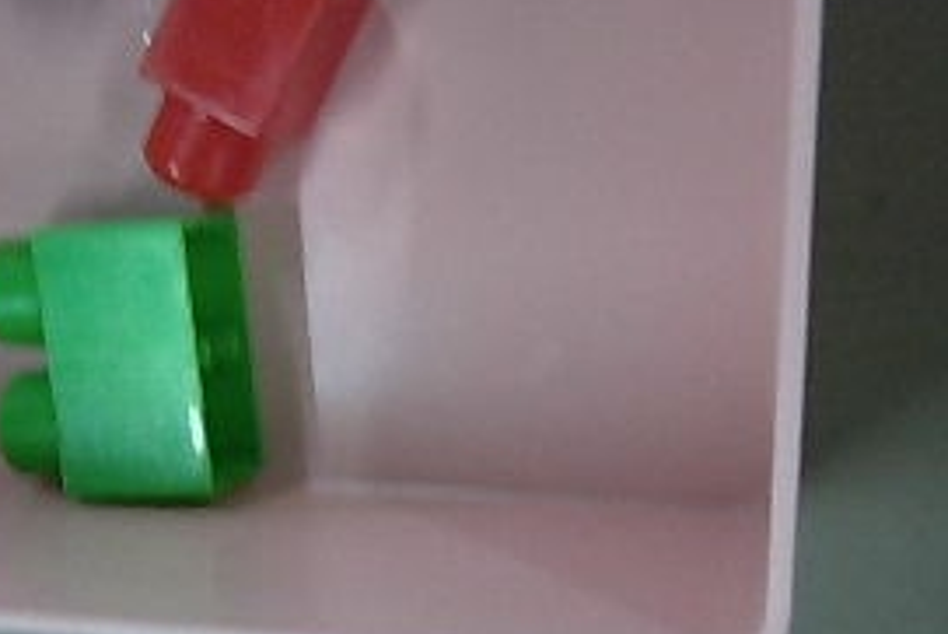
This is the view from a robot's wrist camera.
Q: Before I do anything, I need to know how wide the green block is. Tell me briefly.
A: I'd estimate 55 millimeters.
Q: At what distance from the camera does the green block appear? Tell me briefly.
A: 368 millimeters, roughly.
